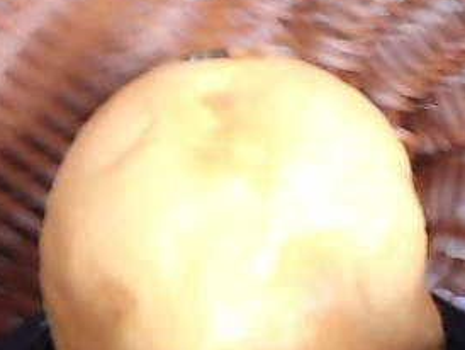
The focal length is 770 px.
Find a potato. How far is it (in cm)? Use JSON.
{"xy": [243, 316], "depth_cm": 9.1}
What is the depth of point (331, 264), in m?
0.096
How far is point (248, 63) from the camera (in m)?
0.112
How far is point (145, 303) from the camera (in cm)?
9.2
